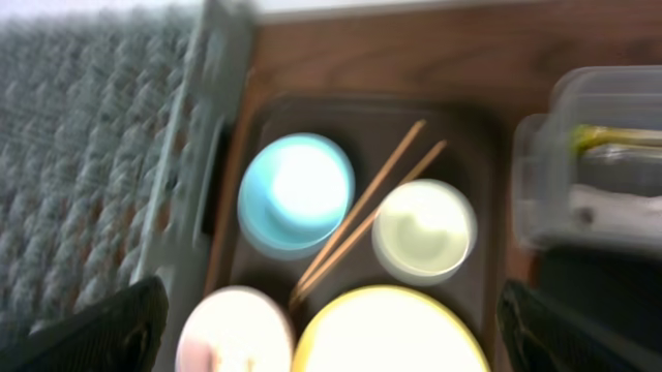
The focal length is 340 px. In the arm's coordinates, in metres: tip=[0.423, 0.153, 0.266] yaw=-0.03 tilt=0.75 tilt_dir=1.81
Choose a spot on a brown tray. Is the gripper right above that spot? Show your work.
Brown tray: pixel (366, 124)
Where the gripper would land: (392, 291)
Offset right in the picture ≈ -0.021 m
Offset up in the picture ≈ 0.189 m
Picture right, in the arm's axes = (cos(yaw), sin(yaw)) = (cos(-0.03), sin(-0.03)) = (1.000, -0.030)
Picture up, in the arm's axes = (-sin(yaw), cos(yaw)) = (0.030, 1.000)
Move = offset right · picture right + offset up · picture up = -0.021 · (1.000, -0.030) + 0.189 · (0.030, 1.000) = (-0.015, 0.190) m
New position = tip + move = (0.423, 0.153) + (-0.015, 0.190) = (0.408, 0.343) m
Distance to move = √((-0.015)² + 0.190²) = 0.191 m
Lined up (within 0.02 m)? 0.191 ≥ 0.02, so no
